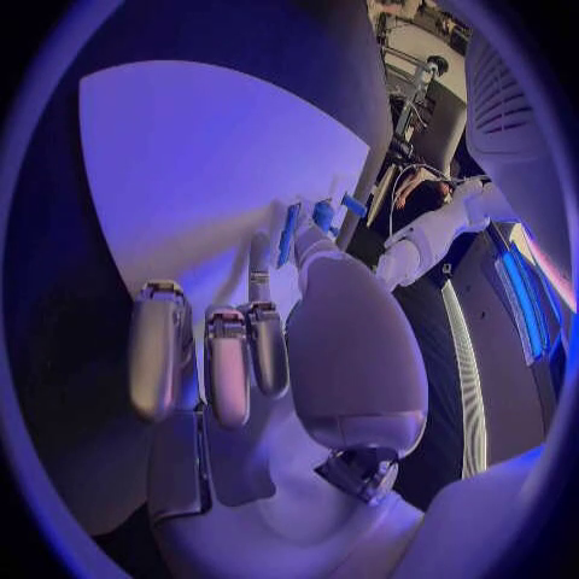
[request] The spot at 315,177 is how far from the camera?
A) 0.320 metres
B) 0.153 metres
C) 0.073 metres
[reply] B) 0.153 metres
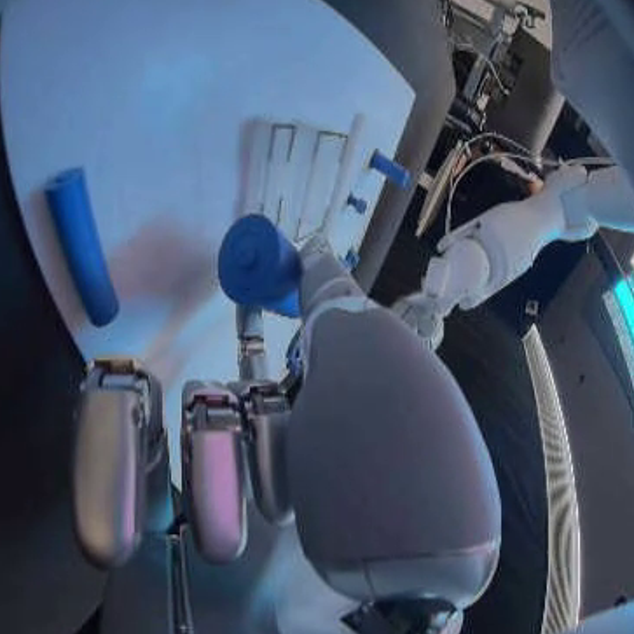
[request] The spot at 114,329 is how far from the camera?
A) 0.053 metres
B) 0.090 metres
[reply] B) 0.090 metres
